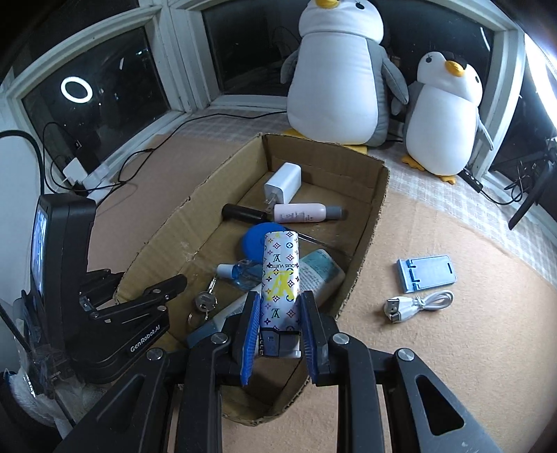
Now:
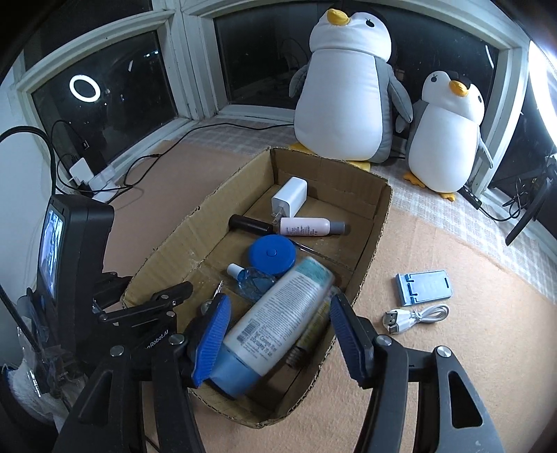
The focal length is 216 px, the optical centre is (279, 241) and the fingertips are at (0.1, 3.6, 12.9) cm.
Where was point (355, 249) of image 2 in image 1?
[354, 234]
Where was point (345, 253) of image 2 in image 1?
[343, 239]
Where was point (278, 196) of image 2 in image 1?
[270, 182]
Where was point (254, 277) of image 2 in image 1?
[250, 267]
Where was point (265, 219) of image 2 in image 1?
[259, 207]
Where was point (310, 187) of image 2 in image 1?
[305, 172]
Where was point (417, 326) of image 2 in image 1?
[420, 313]
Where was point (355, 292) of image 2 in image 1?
[353, 279]
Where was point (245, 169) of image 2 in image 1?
[237, 157]
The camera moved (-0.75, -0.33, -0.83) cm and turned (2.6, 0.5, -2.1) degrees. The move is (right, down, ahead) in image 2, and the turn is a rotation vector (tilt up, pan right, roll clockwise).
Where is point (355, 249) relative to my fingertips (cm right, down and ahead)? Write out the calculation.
Match in image 1: (354, 234)
Lens distortion: small
Corrected for the turn = (354, 234) rotated by (-2.6, -0.5, 2.1) degrees = (352, 247)
Shift in x = 352 − 355 = -3 px, too small to triangulate
Depth by eye ≈ 23.1 cm
Right of the camera ≈ 8.5 cm
Down from the camera ≈ 0.9 cm
From the fingertips = (right, down, depth) − fingertips = (8.5, 0.9, 23.1) − (0.1, 3.6, 12.9) = (8.4, -2.7, 10.2) cm
Between the fingers? no
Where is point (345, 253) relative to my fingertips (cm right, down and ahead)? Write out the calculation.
Match in image 1: (343, 239)
Lens distortion: small
Corrected for the turn = (343, 239) rotated by (-2.6, -0.5, 2.1) degrees = (341, 251)
Shift in x = 341 − 345 = -4 px, too small to triangulate
Depth by eye ≈ 22.8 cm
Right of the camera ≈ 7.2 cm
Down from the camera ≈ 1.3 cm
From the fingertips = (right, down, depth) − fingertips = (7.2, 1.3, 22.8) − (0.1, 3.6, 12.9) = (7.1, -2.3, 9.9) cm
Between the fingers? no
